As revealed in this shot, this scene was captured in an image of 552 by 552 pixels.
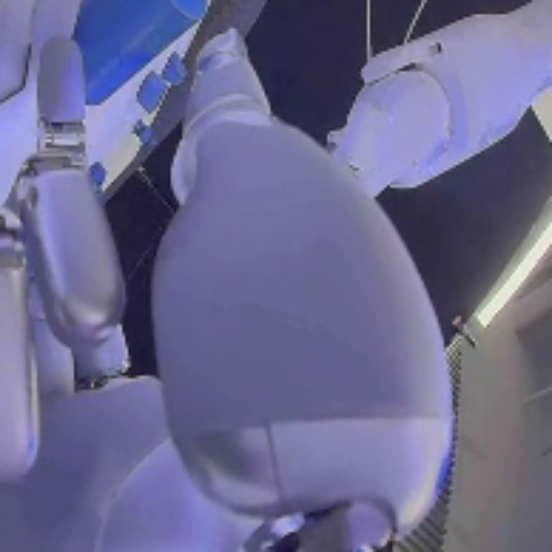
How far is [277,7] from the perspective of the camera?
2.326 feet

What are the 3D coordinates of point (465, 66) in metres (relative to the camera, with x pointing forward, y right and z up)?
(0.351, 0.199, 0.149)

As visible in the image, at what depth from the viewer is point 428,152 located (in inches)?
13.84

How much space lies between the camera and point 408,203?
3.632 feet

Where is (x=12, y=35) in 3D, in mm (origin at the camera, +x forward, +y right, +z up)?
(87, -78, 58)

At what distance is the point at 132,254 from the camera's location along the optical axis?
99.6 centimetres

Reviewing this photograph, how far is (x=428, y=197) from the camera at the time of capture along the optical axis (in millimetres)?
1094

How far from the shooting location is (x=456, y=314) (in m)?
1.24

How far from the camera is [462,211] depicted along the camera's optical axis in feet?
3.62

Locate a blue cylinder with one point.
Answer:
(138, 7)

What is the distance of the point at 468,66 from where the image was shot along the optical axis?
0.35m
